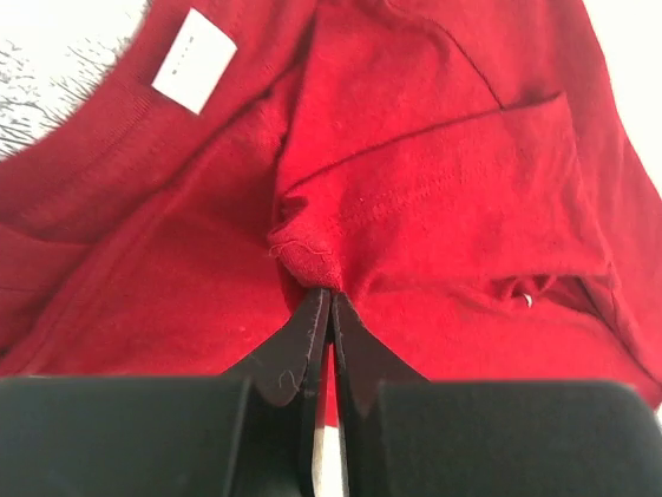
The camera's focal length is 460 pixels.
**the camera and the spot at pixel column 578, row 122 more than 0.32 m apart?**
No.

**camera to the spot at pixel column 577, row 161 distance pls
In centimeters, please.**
Maybe 23.6 cm.

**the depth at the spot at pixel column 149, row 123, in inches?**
5.7 in or so.

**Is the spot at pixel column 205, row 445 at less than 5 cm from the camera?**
Yes.

